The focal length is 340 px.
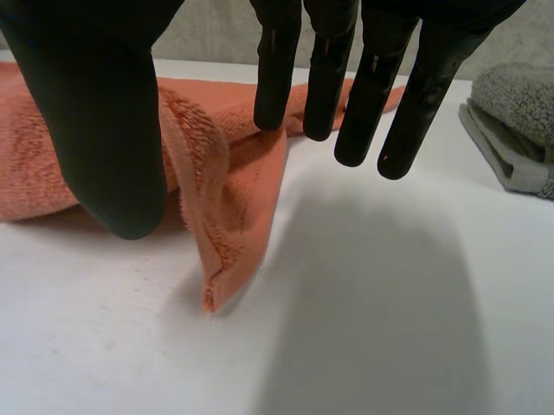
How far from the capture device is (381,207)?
0.648ft

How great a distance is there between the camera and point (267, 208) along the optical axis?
0.189m

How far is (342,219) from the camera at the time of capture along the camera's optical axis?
18.7 cm

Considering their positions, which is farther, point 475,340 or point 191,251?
point 191,251

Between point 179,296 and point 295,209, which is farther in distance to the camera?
point 295,209

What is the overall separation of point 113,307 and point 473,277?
0.152 m

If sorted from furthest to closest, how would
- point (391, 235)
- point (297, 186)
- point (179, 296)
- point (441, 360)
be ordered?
point (297, 186) → point (391, 235) → point (179, 296) → point (441, 360)

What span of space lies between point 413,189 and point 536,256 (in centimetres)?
7.4

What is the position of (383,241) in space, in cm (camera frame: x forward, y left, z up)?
(17.1, -5.5, -1.9)

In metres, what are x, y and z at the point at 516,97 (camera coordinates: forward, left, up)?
(0.231, -0.166, 0.074)

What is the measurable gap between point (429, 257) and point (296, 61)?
1.805ft

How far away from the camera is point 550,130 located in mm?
202

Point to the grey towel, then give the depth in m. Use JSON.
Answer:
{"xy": [519, 121], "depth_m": 0.222}

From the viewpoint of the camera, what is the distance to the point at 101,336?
0.401 feet

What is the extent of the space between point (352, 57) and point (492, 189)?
451 mm

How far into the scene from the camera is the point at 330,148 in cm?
27.3

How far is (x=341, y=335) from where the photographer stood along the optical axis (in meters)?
0.123

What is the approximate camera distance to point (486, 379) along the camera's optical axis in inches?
4.28
